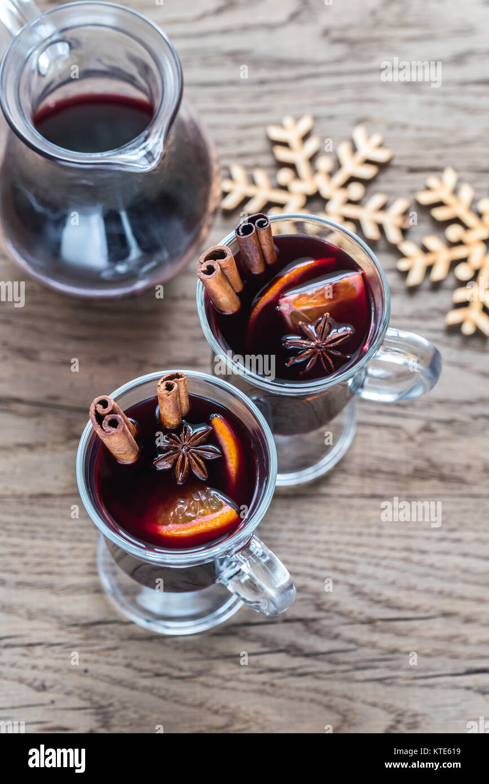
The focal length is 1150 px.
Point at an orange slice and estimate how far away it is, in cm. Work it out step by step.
Pixel: (279, 289)
Edge pixels: (246, 333), (331, 256)
Apparent size = sqrt((331 - 246)**2 + (333 - 256)**2) = 115 px
Actual size ~ 4.6 cm
Distance = focal length * actual size / apparent size = 1150 * 4.6 / 115 = 46.0 cm
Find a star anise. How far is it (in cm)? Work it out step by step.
Pixel: (318, 343)
Edge pixels: (286, 362), (352, 327)
Apparent size = sqrt((352 - 286)**2 + (362 - 327)**2) = 75 px
Actual size ~ 3.0 cm
Distance = focal length * actual size / apparent size = 1150 * 3.0 / 75 = 46.0 cm
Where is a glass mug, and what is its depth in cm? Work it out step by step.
Pixel: (328, 399)
Edge pixels: (303, 481), (356, 237)
Apparent size = sqrt((356 - 303)**2 + (481 - 237)**2) = 250 px
Actual size ~ 10.4 cm
Distance = focal length * actual size / apparent size = 1150 * 10.4 / 250 = 47.8 cm
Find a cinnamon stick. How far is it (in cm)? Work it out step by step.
Pixel: (256, 242)
Edge pixels: (253, 215), (259, 273)
Apparent size = sqrt((259 - 253)**2 + (273 - 215)**2) = 58 px
Actual size ~ 2.3 cm
Distance = focal length * actual size / apparent size = 1150 * 2.3 / 58 = 45.6 cm
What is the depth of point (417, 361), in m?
0.477
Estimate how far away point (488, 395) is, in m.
0.547
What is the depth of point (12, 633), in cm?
52.1
